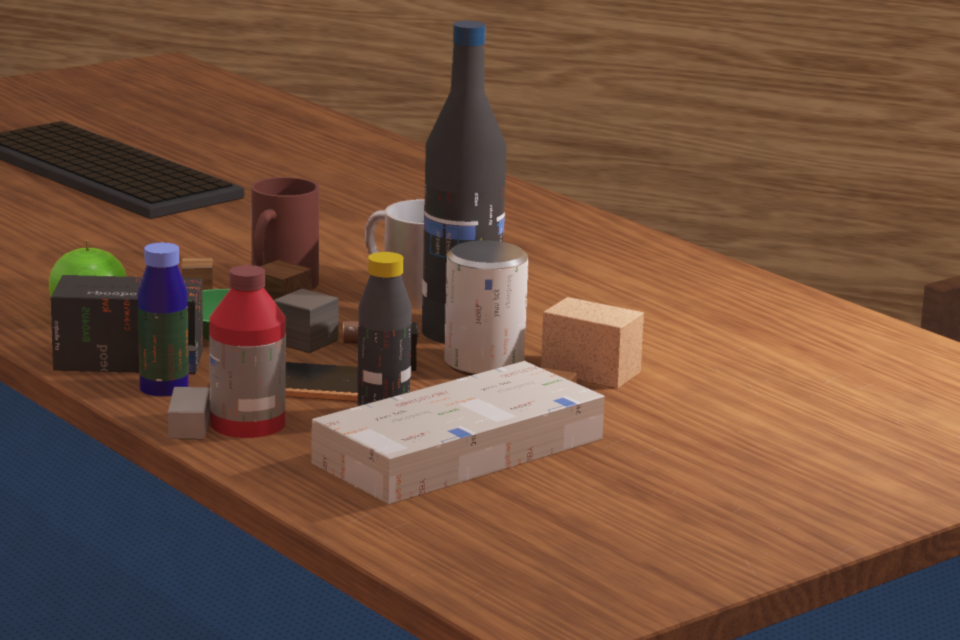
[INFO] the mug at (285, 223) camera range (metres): 2.4
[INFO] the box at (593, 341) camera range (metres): 2.2
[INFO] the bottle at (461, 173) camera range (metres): 2.3
